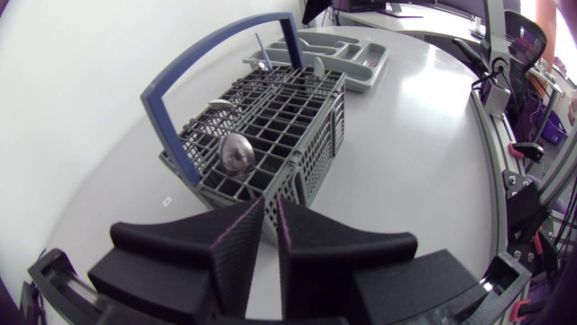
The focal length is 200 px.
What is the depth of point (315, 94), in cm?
22.9
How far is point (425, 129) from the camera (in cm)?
30.9
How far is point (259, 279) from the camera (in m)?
0.204
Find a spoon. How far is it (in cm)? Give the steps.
Location: (236, 151)
Opposite edges: (236, 134), (236, 174)
Size in pixels = 174 - 134 = 40 px
Physical size ~ 3.2 cm
Distance = focal length * physical size / size in pixels = 200 * 3.2 / 40 = 16.0 cm
